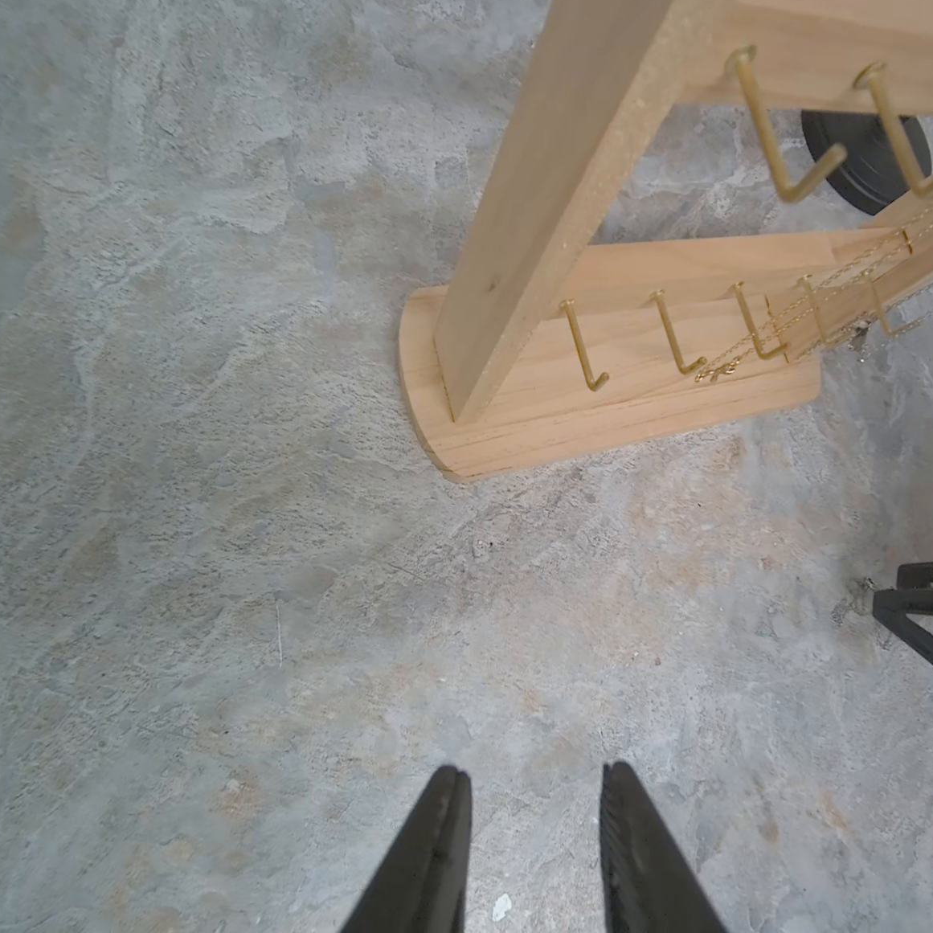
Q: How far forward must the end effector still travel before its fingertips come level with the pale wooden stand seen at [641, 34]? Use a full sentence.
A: Measured along the approach axis, the fingertips are short of the pale wooden stand seen at [641, 34] by 1.9 in.
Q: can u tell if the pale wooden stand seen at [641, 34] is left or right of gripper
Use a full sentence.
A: For alignment with the pale wooden stand seen at [641, 34], the direction of travel is right.
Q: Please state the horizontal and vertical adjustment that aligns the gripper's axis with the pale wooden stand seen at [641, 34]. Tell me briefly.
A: Shift 0.7 in to the right and 4.3 in up.
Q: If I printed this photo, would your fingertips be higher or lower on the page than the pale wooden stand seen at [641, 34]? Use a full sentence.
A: The fingertips are lower in the photo.
